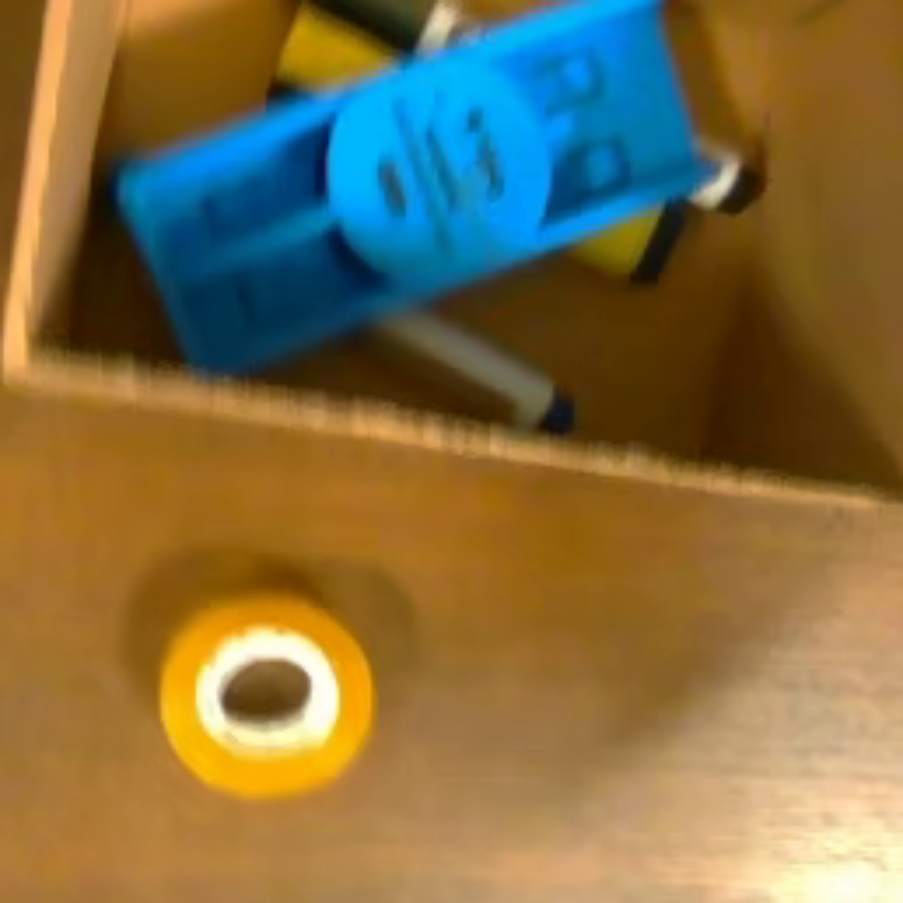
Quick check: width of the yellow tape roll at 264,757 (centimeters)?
5.7 centimeters
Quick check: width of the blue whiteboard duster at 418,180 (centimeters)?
5.2 centimeters
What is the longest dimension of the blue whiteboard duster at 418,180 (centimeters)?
13.6 centimeters
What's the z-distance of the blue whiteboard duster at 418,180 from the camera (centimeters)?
26.8 centimeters
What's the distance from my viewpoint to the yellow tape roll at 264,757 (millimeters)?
309 millimeters
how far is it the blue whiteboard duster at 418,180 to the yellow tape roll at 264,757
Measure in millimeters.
154 millimeters
